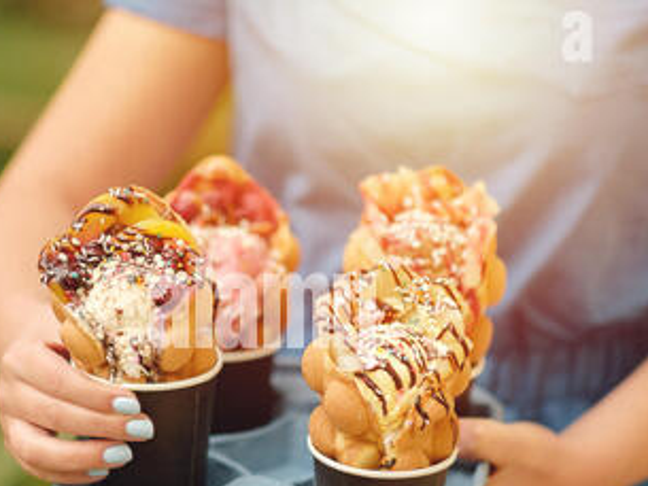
[INFO] the bubble waffle at column 387, row 368 real width: 0.090 metres
[INFO] real length of the pink ice cream at column 243, row 285: 0.075 metres
[INFO] camera depth of the bubble waffle at column 387, row 368: 0.841 metres
